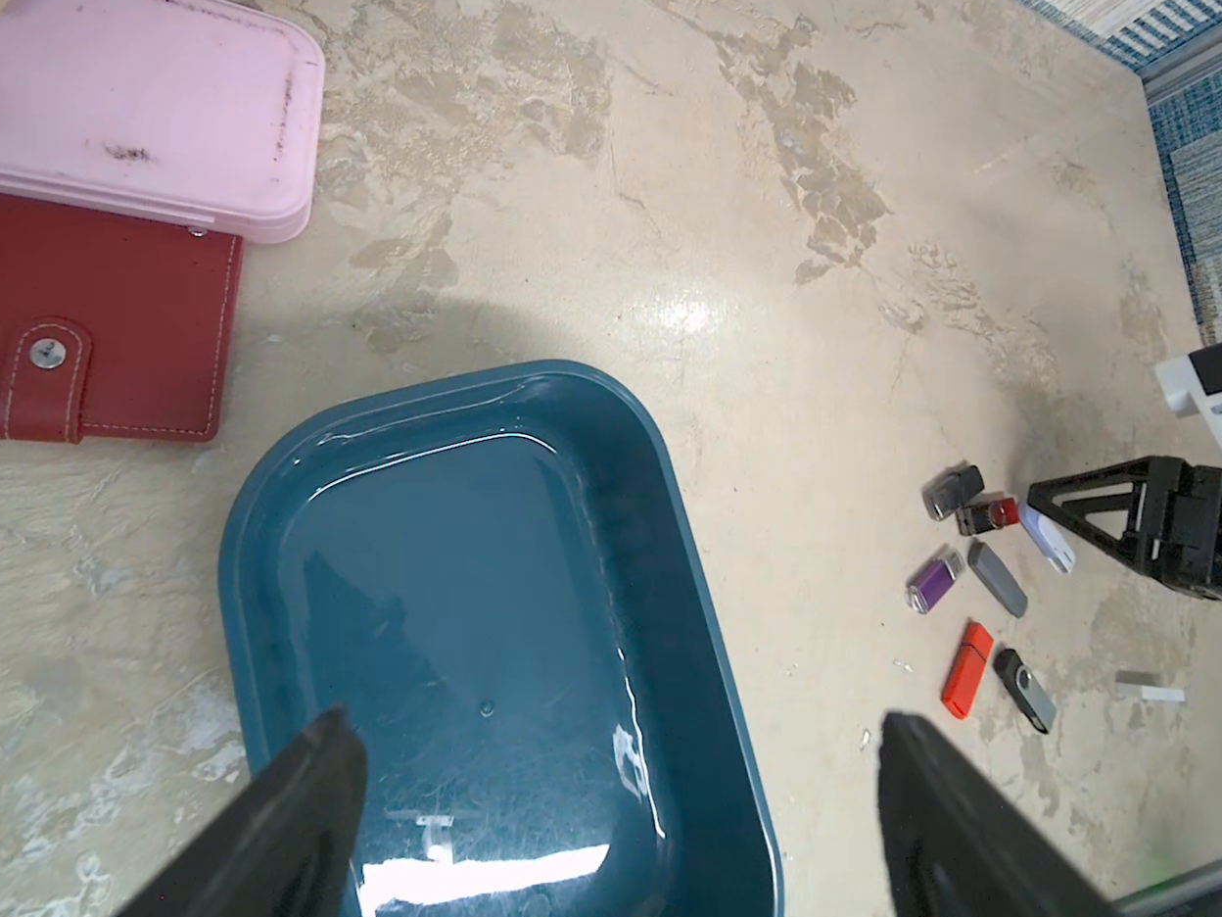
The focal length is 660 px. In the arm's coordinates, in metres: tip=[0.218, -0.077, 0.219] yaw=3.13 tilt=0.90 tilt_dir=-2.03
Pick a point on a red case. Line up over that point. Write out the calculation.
Red case: pixel (34, 319)
Going straight down, the gripper lands at: (394, 657)
Error right in the picture ≈ -0.131 m
Error up in the picture ≈ 0.106 m
Picture right, in the arm's axes = (cos(yaw), sin(yaw)) = (cos(3.13), sin(3.13)) = (-1.000, 0.012)
Picture up, in the arm's axes = (-sin(yaw), cos(yaw)) = (-0.012, -1.000)
Move = error right × picture right + error up × picture up = -0.131 × (-1.000, 0.012) + 0.106 × (-0.012, -1.000) = (0.130, -0.108) m
Goal = tip + move = (0.218, -0.077) + (0.130, -0.108) = (0.348, -0.185) m
Distance to move = √(0.130² + (-0.108)²) = 0.169 m
Lined up before the move (within 0.02 m)? 0.169 ≥ 0.02, so no
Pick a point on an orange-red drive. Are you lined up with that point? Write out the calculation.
Orange-red drive: pixel (974, 653)
Going straight down, the gripper lands at: (394, 657)
Error right in the picture ≈ 0.354 m
Error up in the picture ≈ -0.010 m
Picture right, in the arm's axes = (cos(yaw), sin(yaw)) = (cos(3.13), sin(3.13)) = (-1.000, 0.012)
Picture up, in the arm's axes = (-sin(yaw), cos(yaw)) = (-0.012, -1.000)
Move = error right × picture right + error up × picture up = 0.354 × (-1.000, 0.012) + (-0.010) × (-0.012, -1.000) = (-0.354, 0.014) m
Goal = tip + move = (0.218, -0.077) + (-0.354, 0.014) = (-0.136, -0.063) m
Distance to move = √((-0.354)² + 0.014²) = 0.354 m
Lined up (within 0.02 m)? 0.354 ≥ 0.02, so no
